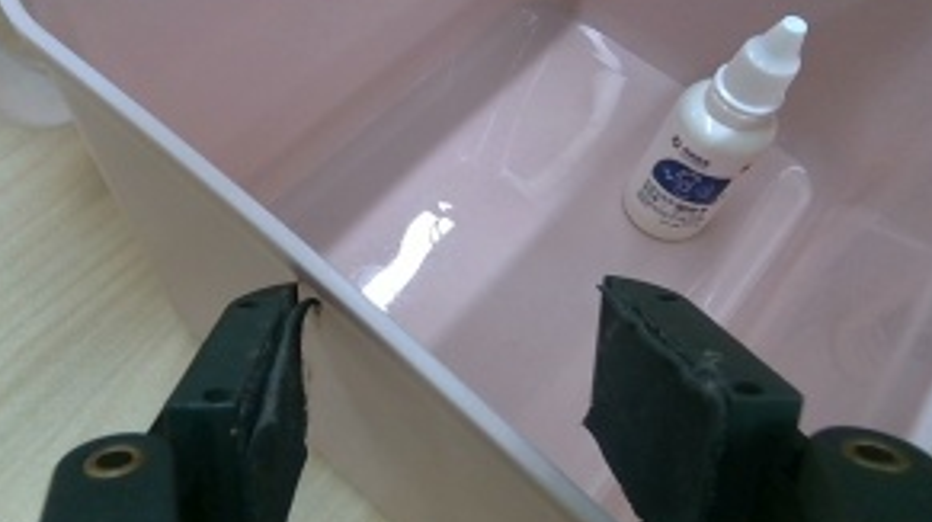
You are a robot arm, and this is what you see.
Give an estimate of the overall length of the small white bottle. Maybe 8.1 cm.
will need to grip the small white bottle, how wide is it 2.9 cm wide.
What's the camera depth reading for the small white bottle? The small white bottle sits about 20.9 cm away.
